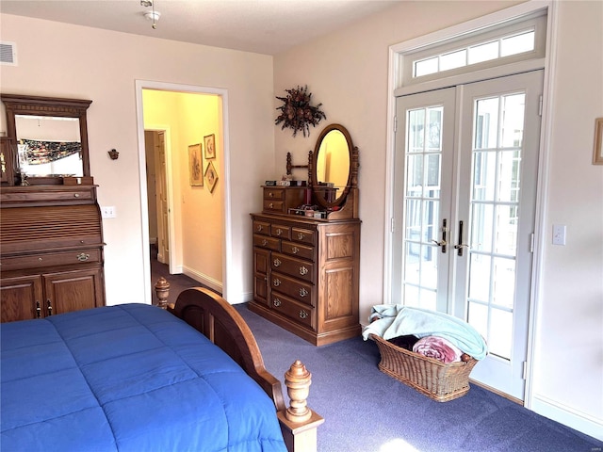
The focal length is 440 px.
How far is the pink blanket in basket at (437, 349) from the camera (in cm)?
282.2
